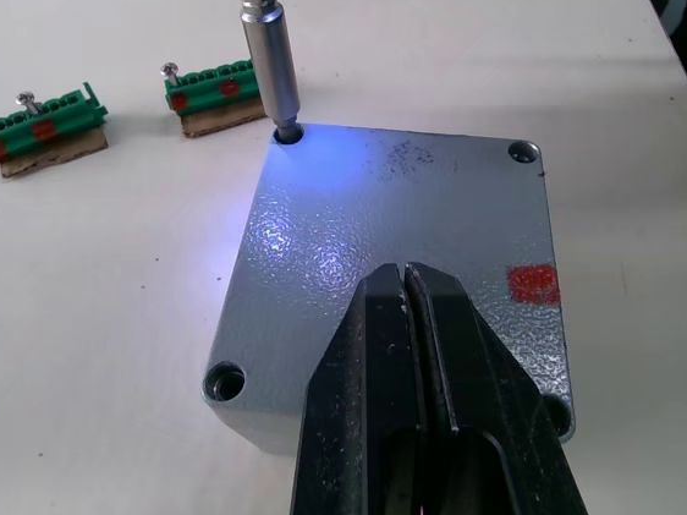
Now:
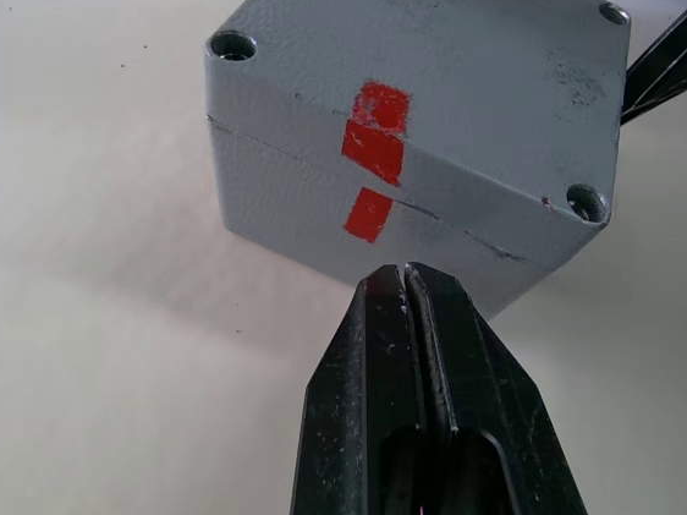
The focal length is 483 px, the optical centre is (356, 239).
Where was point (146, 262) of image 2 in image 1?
[212, 487]
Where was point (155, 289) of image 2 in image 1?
[227, 512]
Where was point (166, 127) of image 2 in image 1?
[195, 340]
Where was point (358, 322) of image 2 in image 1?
on the gripper
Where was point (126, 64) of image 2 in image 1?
[144, 284]
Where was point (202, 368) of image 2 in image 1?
out of view
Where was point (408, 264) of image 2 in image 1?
on the gripper
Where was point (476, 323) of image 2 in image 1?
on the gripper
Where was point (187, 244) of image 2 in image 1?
[243, 457]
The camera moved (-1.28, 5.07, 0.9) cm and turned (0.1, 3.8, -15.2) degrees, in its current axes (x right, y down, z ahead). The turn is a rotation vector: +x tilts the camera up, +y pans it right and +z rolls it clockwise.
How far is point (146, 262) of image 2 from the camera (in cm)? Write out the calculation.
In image 1: (212, 487)
Lens distortion: small
With the camera's turn undone = (212, 487) rotated by (-0.1, -3.8, 15.2) degrees = (114, 443)
Parallax in y = 443 - 262 = 181 px
Pixels from centre = 443 - 239 = 204 px
Depth = (focal length * move down - pixels from centre * move ahead) / parallax = (483 * 5.07 - 204 * 0.9) / 181 = (2448.81 - 183.6) / 181 = 2265.21 / 181 = 12.5 cm
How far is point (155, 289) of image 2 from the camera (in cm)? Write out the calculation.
In image 1: (227, 512)
Lens distortion: small
With the camera's turn undone = (227, 512) rotated by (-0.1, -3.8, 15.2) degrees = (123, 471)
Parallax in y = 471 - 289 = 182 px
Pixels from centre = 471 - 239 = 232 px
Depth = (focal length * move down - pixels from centre * move ahead) / parallax = (483 * 5.07 - 232 * 0.9) / 182 = (2448.81 - 208.8) / 182 = 2240.01 / 182 = 12.3 cm
